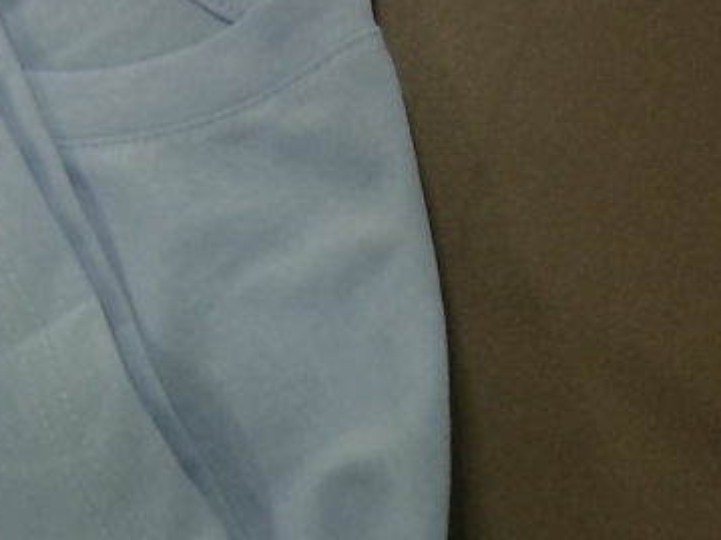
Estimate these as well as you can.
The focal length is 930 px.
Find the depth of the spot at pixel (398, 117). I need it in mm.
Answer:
Looks like 188 mm.
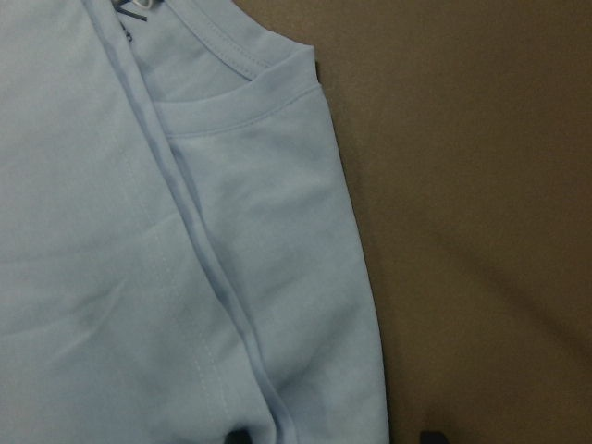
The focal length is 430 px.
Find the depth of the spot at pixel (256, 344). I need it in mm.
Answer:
Looks like 162 mm.
